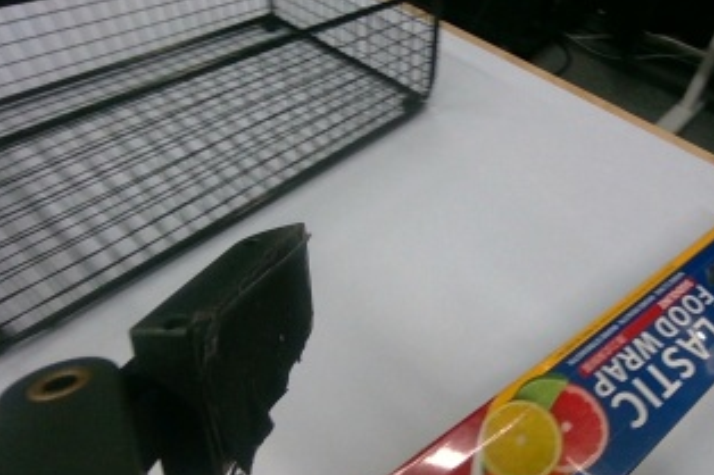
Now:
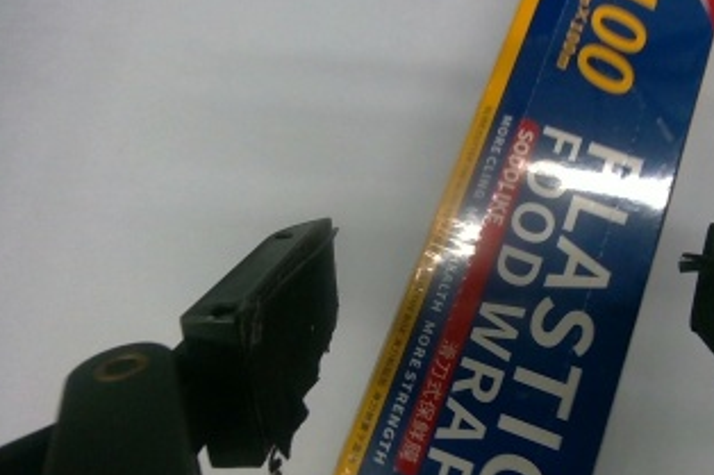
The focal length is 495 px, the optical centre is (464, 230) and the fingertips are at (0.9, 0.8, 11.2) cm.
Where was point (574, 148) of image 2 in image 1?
[708, 300]
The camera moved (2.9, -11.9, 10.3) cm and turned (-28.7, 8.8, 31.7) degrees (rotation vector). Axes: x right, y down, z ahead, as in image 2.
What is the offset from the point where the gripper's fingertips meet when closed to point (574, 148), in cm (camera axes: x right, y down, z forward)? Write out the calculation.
In image 1: (708, 300)
Lens distortion: small
Without the rotation = (708, 300) rotated by (28.7, -8.8, -31.7) degrees = (574, -72)
Parallax in y = -72 - 148 = -220 px
Pixels from centre = -72 - 230 = -302 px
Depth = (focal length * move down - pixels from centre * move ahead) / parallax = (495 * (-11.9) - (-302) * 10.3) / (-220) = (-5890.5 - (-3110.6)) / (-220) = -2779.9 / (-220) = 12.6 cm
Right of the camera = (x - centre x) * depth / focal length = (574 - 464) * 12.6 / 495 = 2.8 cm
Down from the camera = (y - centre y) * depth / focal length = (148 - 230) * 12.6 / 495 = -2.1 cm
Offset = (right, down, depth) - fingertips = (2.8, -2.1, 12.6) - (0.9, 0.8, 11.2) = (1.9, -2.9, 1.4) cm
Is that point where the fingertips would close? no
